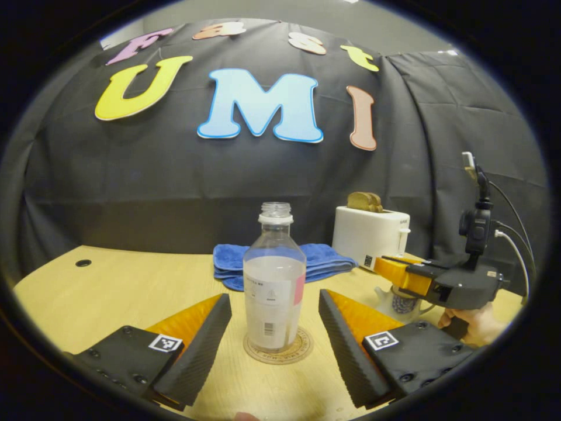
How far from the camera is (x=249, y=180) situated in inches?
20.42

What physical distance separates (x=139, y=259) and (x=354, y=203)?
2.223 feet

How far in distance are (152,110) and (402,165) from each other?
91.3 centimetres

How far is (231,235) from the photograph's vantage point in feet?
1.748

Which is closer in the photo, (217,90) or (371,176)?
(217,90)

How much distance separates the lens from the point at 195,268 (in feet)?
1.393

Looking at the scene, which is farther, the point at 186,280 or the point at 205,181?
the point at 205,181

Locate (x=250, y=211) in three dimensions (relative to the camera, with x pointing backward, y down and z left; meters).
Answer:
(-0.534, 0.003, 0.087)

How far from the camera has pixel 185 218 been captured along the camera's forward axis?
19.22 inches

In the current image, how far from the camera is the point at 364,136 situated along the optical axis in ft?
1.884

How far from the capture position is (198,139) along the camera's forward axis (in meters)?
0.467

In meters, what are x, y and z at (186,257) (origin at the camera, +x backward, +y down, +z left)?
(-0.482, 0.156, 0.276)

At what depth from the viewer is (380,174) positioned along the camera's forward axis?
600 mm

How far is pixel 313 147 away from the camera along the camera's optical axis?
1.812 ft

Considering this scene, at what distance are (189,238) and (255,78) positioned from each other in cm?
63.2

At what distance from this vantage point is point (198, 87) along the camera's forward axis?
43.7 centimetres

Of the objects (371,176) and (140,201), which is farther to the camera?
(371,176)

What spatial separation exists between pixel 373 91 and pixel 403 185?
0.472 meters

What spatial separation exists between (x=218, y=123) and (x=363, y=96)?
1.889 ft

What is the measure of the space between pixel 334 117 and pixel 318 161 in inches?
7.77

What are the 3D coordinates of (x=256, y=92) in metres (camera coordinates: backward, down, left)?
(-0.483, -0.431, 0.071)
